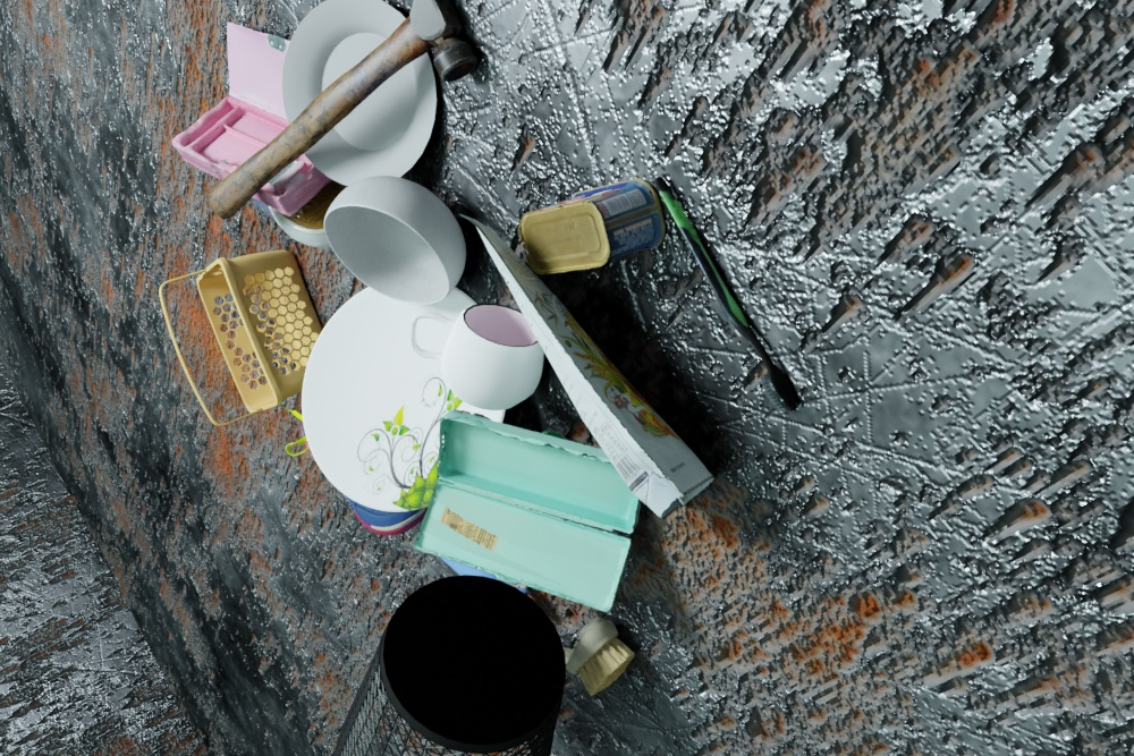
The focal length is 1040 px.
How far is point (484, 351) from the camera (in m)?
0.877
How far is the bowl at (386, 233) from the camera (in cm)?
96.1
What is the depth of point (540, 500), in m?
0.874
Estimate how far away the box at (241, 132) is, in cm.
110.1
